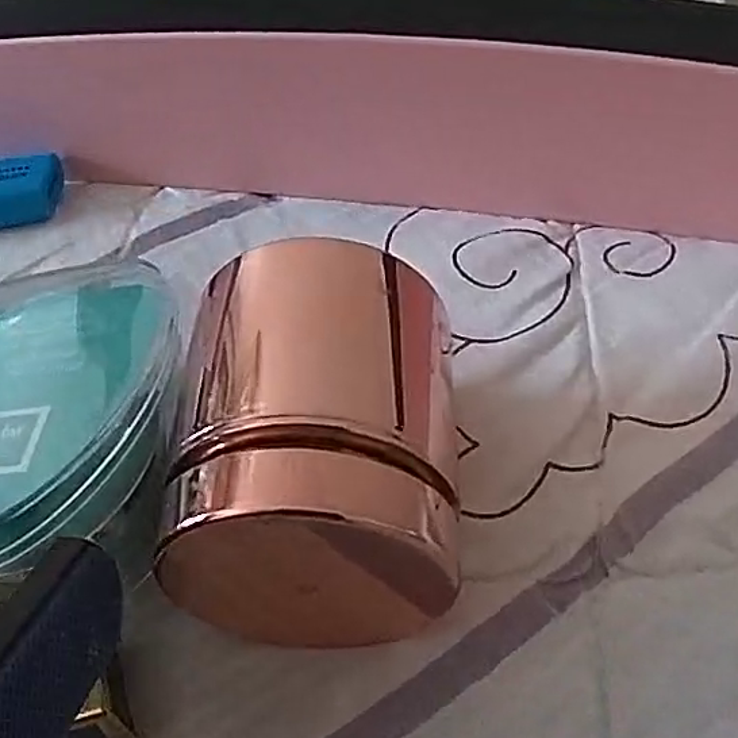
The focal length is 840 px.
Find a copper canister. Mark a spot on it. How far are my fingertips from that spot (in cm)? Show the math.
Where the fingertips would meet: pixel (470, 544), depth ≈ 12.9 cm
Copper canister: pixel (310, 500), depth ≈ 10.5 cm
Forward = object depth − fingertip depth = 10.5 − 12.9 = -2.4 cm
Right of the fingertips ≈ -2.1 cm
Down from the fingertips ≈ -1.2 cm
Total distance = √(forward² + right² + down²) = √((-2.4)² + (-2.1)² + (-1.2)²) = 3.4 cm
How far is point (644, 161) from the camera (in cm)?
18.0
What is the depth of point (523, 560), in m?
0.137
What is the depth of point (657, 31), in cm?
15.8
